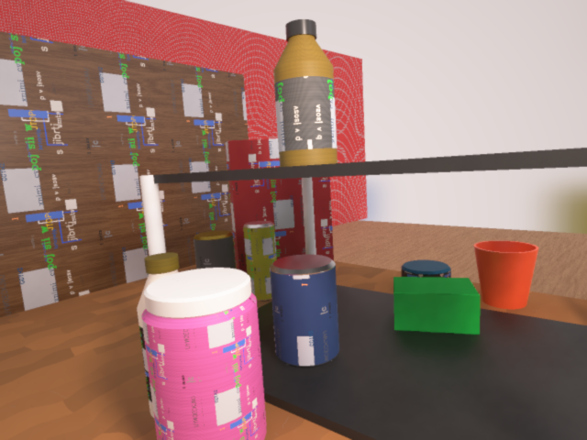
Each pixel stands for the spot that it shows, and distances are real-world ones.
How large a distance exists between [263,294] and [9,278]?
446 millimetres

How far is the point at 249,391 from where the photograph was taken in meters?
0.28

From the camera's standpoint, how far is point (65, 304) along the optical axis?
68.7cm

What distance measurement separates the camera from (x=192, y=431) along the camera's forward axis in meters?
0.27

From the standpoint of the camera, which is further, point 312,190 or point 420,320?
point 312,190

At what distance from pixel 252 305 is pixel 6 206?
0.59 m

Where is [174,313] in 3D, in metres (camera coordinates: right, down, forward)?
(-0.082, 0.065, 0.258)

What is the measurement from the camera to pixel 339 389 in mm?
361

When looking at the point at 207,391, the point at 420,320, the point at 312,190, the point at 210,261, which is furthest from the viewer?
the point at 312,190

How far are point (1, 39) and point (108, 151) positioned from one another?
9.46 inches

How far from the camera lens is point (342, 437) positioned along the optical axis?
310 mm

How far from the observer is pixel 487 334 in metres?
0.45

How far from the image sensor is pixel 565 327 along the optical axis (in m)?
0.46

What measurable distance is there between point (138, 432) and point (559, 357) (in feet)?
1.40

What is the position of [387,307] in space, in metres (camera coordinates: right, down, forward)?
(0.140, 0.131, 0.555)

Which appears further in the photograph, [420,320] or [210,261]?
[210,261]

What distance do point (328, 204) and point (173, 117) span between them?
1.406 ft

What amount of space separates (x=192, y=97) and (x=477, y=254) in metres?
0.71

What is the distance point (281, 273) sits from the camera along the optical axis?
392 mm

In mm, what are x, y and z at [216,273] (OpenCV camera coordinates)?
(-65, 45, 315)

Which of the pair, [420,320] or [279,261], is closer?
[279,261]

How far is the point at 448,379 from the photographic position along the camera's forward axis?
36.7 cm

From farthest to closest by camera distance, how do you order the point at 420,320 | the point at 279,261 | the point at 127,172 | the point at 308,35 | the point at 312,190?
1. the point at 127,172
2. the point at 312,190
3. the point at 420,320
4. the point at 279,261
5. the point at 308,35
